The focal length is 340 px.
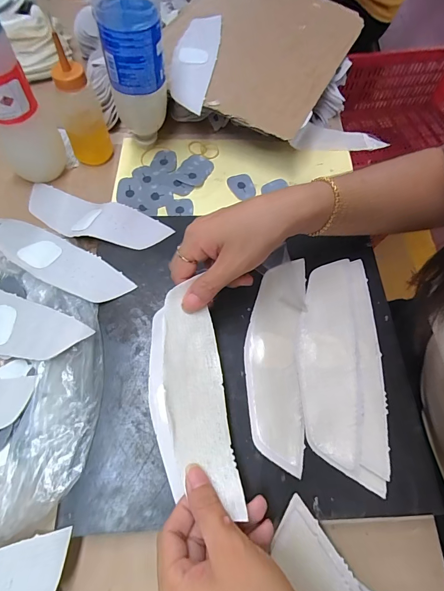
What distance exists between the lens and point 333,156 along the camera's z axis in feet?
1.548

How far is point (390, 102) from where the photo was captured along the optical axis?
1.072 meters

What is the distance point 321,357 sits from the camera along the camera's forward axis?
12.71 inches

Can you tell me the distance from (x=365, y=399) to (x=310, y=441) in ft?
0.202

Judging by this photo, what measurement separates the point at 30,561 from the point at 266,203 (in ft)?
1.035

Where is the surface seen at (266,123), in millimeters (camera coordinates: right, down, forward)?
(53, -207, 405)

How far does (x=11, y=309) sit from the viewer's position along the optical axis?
34.1 cm

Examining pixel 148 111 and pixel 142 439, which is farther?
pixel 148 111

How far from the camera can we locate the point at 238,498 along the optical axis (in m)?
0.243

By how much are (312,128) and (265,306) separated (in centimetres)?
29.9

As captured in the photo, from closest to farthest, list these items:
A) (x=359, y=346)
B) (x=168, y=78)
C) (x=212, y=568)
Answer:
(x=212, y=568) → (x=359, y=346) → (x=168, y=78)

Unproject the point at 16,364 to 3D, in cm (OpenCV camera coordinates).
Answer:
(-19.9, 6.6, 33.2)

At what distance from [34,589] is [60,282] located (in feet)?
0.778

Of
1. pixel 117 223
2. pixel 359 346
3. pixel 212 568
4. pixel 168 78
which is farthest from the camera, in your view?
pixel 168 78

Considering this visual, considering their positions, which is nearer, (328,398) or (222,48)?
(328,398)

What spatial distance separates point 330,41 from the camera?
0.485 metres

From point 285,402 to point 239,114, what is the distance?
1.086 ft

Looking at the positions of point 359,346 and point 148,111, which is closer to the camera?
point 359,346

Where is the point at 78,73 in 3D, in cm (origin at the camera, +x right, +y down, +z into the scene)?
(-15.2, -23.8, 35.6)

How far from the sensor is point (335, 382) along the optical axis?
1.018 feet

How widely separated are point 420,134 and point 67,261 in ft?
3.923

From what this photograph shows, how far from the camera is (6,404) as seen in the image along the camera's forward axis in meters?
0.310

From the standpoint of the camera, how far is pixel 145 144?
0.459m
